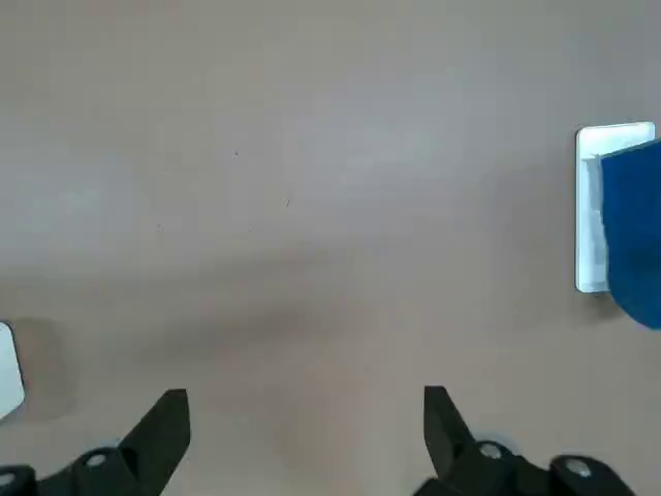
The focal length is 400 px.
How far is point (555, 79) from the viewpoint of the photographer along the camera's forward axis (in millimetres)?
563

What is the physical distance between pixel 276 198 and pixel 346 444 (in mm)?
403

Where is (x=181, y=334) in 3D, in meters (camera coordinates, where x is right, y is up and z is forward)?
(-0.229, -0.129, 0.607)

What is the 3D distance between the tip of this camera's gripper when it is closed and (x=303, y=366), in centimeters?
47.9

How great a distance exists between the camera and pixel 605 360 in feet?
2.038

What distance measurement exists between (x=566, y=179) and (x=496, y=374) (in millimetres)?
313

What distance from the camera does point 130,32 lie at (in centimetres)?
54.8

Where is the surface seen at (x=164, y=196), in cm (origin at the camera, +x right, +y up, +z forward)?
(-24.3, 7.7, 57.9)

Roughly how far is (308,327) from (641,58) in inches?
24.10

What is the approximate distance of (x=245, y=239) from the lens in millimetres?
589

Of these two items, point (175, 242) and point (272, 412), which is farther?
point (272, 412)

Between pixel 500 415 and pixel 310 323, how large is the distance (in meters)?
0.337

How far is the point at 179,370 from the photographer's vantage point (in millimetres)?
614

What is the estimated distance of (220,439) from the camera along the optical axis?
0.631 m

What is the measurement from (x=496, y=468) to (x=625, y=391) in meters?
0.712

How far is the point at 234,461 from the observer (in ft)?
2.088

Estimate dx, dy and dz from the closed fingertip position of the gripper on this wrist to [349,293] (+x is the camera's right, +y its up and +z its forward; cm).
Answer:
(3.5, -1.2, 44.6)

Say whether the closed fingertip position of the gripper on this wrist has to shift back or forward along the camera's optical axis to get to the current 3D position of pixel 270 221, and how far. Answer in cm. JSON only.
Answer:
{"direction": "forward", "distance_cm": 43.0}

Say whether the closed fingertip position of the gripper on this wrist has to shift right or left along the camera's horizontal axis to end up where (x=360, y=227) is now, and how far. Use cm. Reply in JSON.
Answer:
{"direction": "right", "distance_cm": 5.1}

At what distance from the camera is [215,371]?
2.021ft

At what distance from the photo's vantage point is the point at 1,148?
0.567 m

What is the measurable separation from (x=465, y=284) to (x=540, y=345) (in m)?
0.157

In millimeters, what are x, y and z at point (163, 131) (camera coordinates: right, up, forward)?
(-240, 168, 567)
